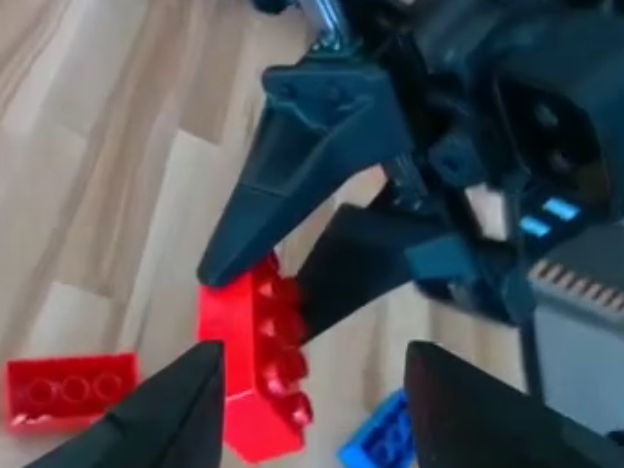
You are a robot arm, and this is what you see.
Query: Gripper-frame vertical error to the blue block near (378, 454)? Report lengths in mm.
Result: 173 millimeters down
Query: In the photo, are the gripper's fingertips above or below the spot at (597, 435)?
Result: Above
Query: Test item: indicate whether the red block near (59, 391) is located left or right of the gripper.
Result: Left
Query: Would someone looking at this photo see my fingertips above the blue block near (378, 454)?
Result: Yes
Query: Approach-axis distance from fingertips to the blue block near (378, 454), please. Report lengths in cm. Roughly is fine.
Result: About 20 centimeters
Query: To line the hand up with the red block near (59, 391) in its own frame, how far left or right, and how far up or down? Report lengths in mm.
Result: 113 millimeters to the left, then 100 millimeters down
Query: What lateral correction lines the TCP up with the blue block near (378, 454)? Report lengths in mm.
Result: 55 millimeters to the right
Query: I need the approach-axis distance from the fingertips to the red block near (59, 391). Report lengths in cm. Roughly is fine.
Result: About 15 centimeters
